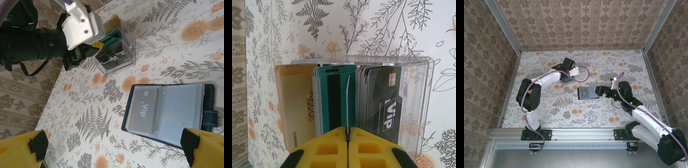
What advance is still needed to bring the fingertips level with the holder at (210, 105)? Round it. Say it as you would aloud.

Nine centimetres.

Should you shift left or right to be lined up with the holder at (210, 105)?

Right.

